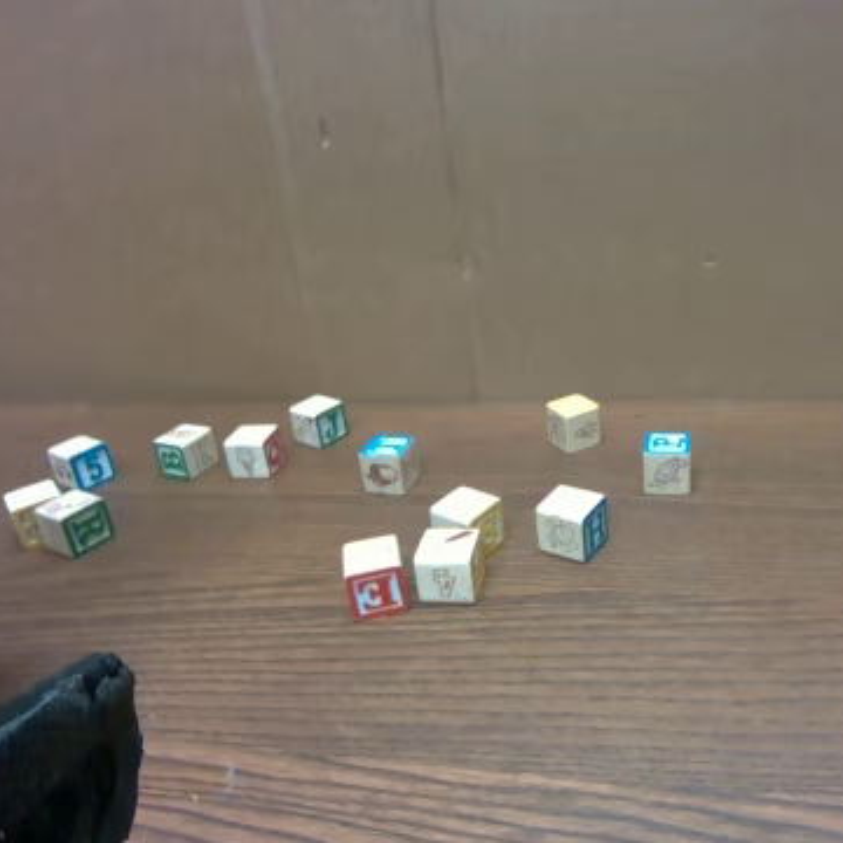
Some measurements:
Operator: Between the white cube near (574,506) and the hammer-print cube near (80,457), how far is it? Roughly is fine. Reply in plain English.
Robot: Around 14 inches, point to point.
Operator: What's nearer the camera in this picture, the pale wooden cube near (450,560) or the hammer-print cube near (80,457)? Reply in plain English.
Robot: Should be the pale wooden cube.
Operator: Estimate how far from the lens the white cube near (574,506) is. Roughly is fine. Reply in plain English.
Robot: I'd estimate 17 inches.
